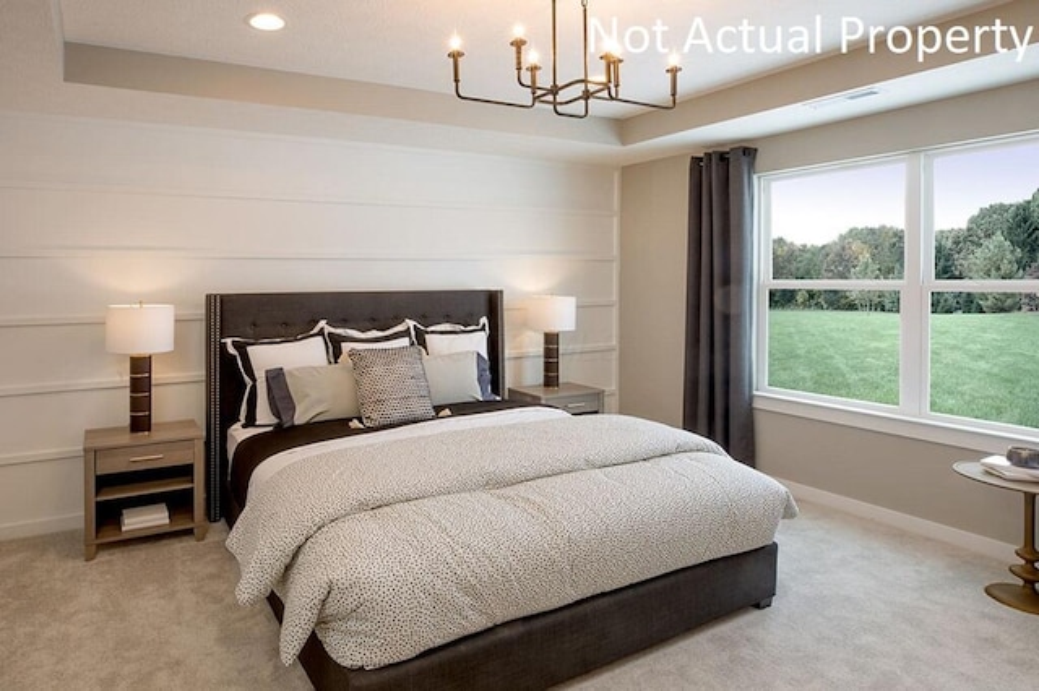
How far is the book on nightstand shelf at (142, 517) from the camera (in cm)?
370.7
